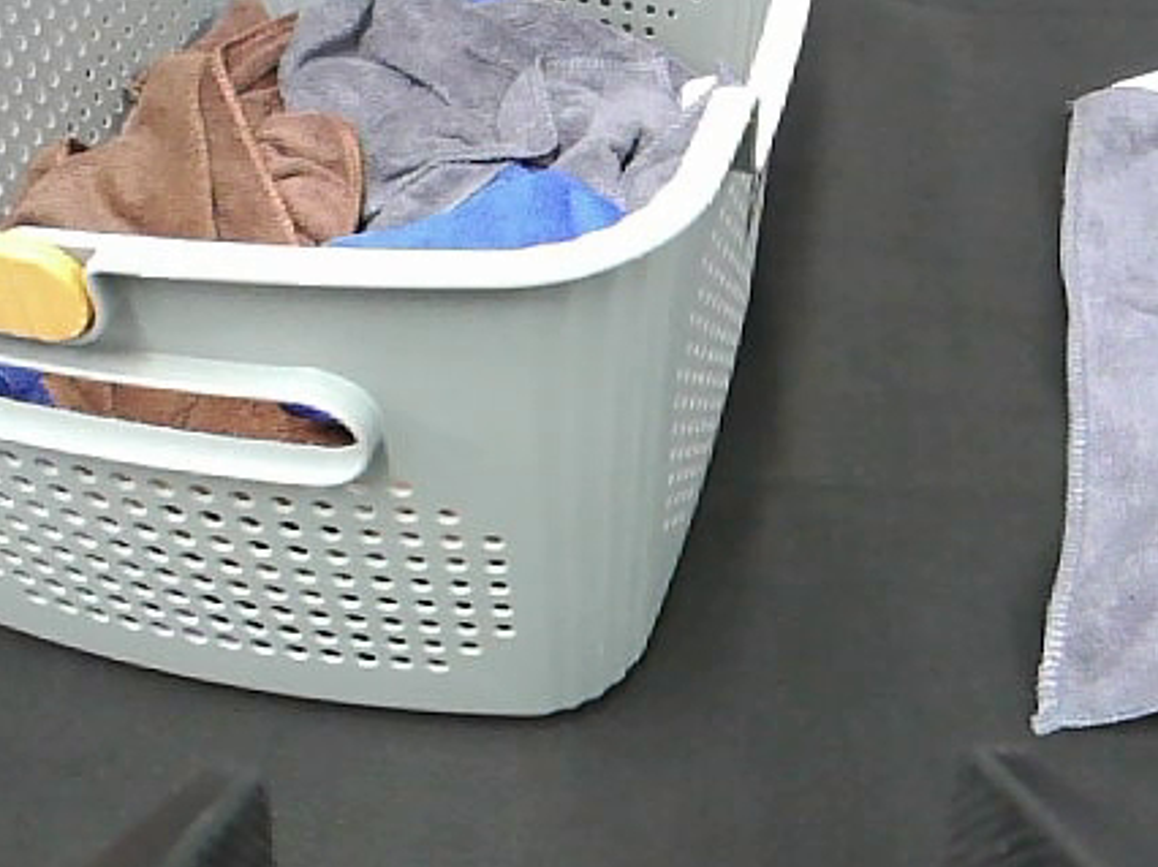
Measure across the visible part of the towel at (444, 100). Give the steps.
True span ≈ 15.4 cm
Edges: (286, 100), (680, 100)
Span in the image = 680 - 286 = 394 px
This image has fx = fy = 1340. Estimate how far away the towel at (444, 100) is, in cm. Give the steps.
Depth = focal length * true span / span in the image = 1340 * 15.4 / 394 = 52.4 cm
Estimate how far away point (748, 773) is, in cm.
39.9
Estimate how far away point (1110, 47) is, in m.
0.64
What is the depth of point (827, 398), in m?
0.50
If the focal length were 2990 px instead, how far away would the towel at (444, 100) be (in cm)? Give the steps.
Depth = focal length * true span / span in the image = 2990 * 15.4 / 394 = 116.9 cm
